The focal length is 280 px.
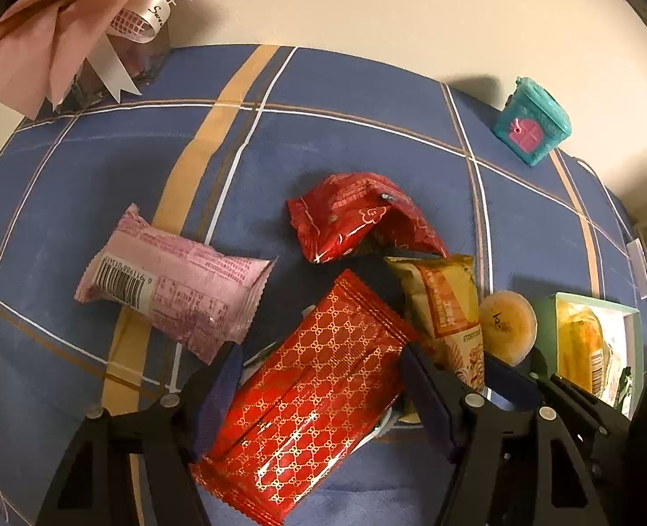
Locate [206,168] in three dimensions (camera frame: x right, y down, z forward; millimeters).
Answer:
(-83, -68, 176)

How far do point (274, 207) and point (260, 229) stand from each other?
0.72 inches

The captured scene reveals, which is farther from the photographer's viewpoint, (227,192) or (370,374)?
(227,192)

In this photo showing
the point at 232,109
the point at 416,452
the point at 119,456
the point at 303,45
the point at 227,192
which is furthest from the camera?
the point at 303,45

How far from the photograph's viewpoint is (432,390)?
0.07m

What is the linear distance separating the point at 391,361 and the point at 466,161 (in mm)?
205

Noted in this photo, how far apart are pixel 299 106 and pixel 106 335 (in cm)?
23.0

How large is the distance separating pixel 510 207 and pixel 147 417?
29.1 cm

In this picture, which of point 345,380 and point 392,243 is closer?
point 345,380

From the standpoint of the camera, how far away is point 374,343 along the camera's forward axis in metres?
0.12

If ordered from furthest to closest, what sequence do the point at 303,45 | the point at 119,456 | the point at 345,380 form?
the point at 303,45, the point at 345,380, the point at 119,456

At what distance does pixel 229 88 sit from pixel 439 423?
0.959 ft

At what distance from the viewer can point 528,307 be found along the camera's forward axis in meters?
0.13

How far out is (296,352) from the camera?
108mm

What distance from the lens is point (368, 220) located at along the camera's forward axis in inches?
5.23

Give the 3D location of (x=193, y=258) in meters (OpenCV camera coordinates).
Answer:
(-0.061, -0.002, 0.119)

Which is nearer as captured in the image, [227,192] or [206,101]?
[227,192]

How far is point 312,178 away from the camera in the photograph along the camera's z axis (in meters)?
0.18

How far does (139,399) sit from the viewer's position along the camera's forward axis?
11.4 cm

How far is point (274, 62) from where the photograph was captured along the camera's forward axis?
0.24 meters

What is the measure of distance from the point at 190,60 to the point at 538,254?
0.43m

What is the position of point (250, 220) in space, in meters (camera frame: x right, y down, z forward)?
(-0.045, -0.027, 0.166)

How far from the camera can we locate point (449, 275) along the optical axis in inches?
5.17
